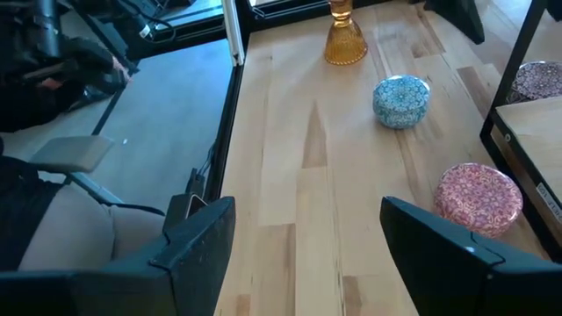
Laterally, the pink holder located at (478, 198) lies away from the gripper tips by 15.1 centimetres to the right.
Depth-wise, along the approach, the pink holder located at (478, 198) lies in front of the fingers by 11.4 centimetres.
